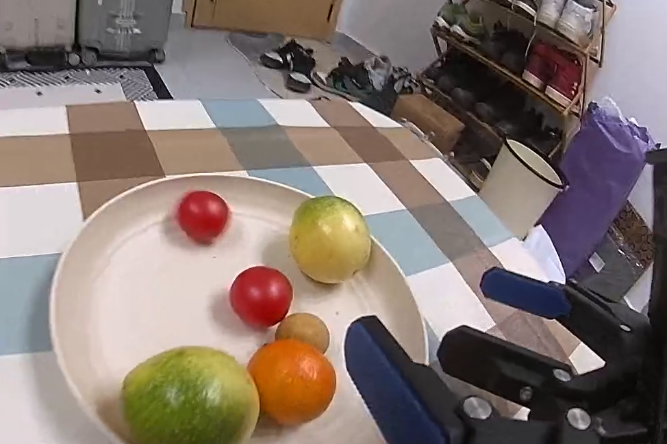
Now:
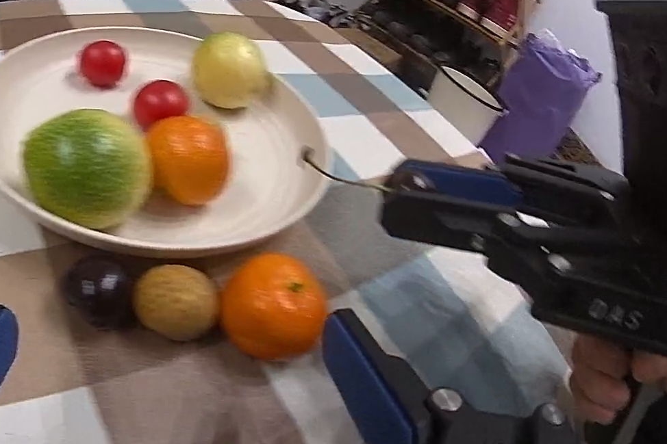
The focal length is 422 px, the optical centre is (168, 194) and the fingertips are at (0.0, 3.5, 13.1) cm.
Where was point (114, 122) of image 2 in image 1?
[222, 365]
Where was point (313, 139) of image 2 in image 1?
[408, 317]
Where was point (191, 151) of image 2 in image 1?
[296, 380]
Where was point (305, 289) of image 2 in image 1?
out of view
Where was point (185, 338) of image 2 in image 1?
out of view
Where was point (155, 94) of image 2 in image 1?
[257, 285]
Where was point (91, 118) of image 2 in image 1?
[200, 362]
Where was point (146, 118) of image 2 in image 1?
[247, 312]
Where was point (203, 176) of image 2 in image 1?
[307, 403]
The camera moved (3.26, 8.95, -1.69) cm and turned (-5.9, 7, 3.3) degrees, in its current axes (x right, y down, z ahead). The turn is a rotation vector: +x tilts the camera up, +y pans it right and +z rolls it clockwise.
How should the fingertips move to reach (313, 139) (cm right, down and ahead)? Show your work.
Match in image 1: (408, 317)
Lens distortion: too large to triangulate
Depth by eye ≈ 27.0 cm
Right of the camera ≈ 9.7 cm
Down from the camera ≈ -3.7 cm
From the fingertips = (right, down, depth) − fingertips = (9.7, -3.7, 27.0) − (0.0, 3.5, 13.1) = (9.7, -7.2, 13.9) cm
Between the fingers? no
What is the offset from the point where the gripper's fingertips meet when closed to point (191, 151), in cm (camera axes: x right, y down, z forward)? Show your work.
Match in image 1: (296, 380)
Lens distortion: too large to triangulate
Depth by eye ≈ 20.9 cm
Right of the camera = (x − centre x) × depth ÷ focal length = (191 − 168) × 20.9 ÷ 422 = 1.1 cm
Down from the camera = (y − centre y) × depth ÷ focal length = (151 − 194) × 20.9 ÷ 422 = -2.1 cm
From the fingertips = (right, down, depth) − fingertips = (1.1, -2.1, 20.9) − (0.0, 3.5, 13.1) = (1.1, -5.6, 7.8) cm
Between the fingers? no
